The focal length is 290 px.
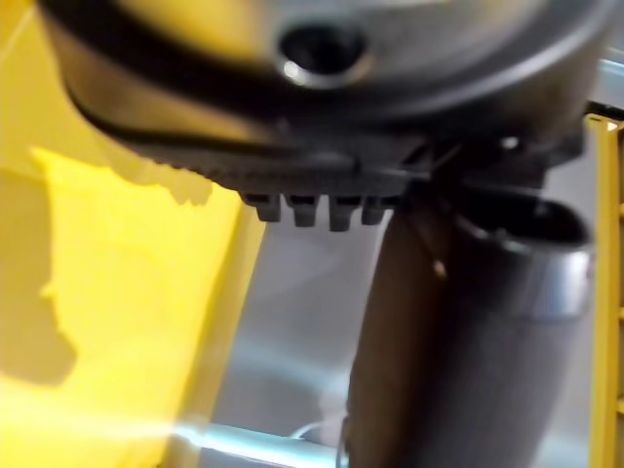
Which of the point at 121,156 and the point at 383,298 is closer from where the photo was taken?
the point at 383,298

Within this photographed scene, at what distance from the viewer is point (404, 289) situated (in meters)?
0.055

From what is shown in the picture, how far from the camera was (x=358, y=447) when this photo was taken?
7.1cm

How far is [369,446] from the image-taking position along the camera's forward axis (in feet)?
0.215

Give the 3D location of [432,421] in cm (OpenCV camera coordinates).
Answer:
(1.8, 2.9, 5.0)

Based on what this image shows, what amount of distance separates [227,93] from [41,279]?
4.62 inches

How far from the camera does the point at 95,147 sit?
0.114 m

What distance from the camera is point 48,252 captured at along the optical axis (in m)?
0.108

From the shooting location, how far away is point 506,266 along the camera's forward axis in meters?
0.040

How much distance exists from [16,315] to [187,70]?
4.67 inches

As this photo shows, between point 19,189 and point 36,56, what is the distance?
4.1 cm

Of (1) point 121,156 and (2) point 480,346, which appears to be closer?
(2) point 480,346

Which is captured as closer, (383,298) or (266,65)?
(266,65)

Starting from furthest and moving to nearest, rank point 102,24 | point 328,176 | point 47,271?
point 47,271 > point 328,176 > point 102,24

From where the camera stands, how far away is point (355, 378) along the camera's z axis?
77 millimetres

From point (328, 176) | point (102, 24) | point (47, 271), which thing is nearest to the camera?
point (102, 24)

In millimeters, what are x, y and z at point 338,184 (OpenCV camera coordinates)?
(3, -16, 69)

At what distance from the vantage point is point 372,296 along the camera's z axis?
73mm

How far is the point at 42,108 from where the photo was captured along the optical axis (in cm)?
8.9

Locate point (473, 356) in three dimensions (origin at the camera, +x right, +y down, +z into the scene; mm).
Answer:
(22, 16, 44)
